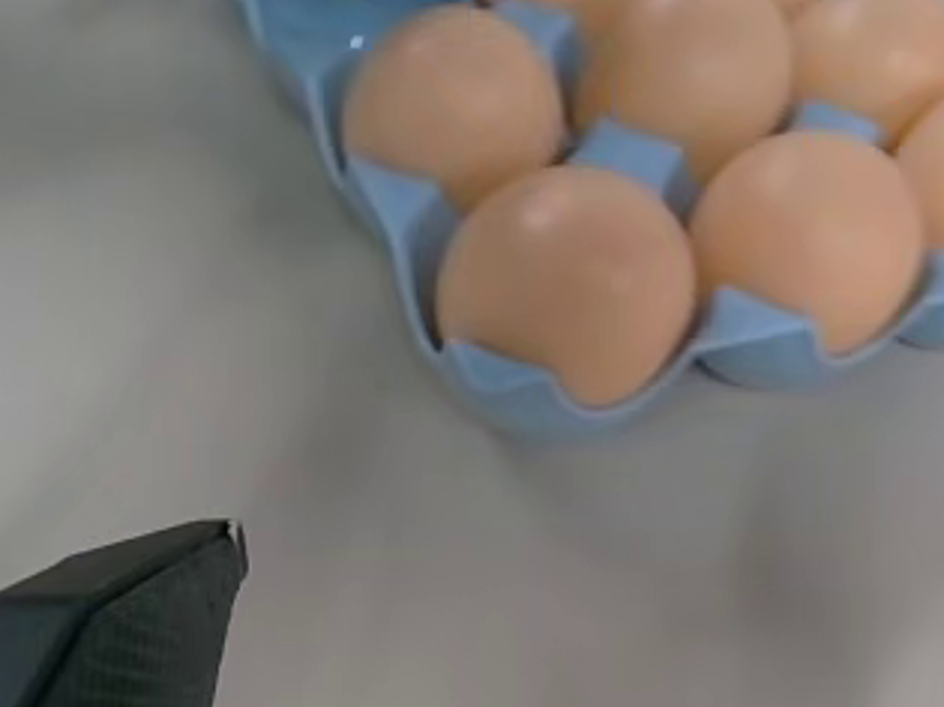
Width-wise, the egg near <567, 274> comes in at 40 millimetres.
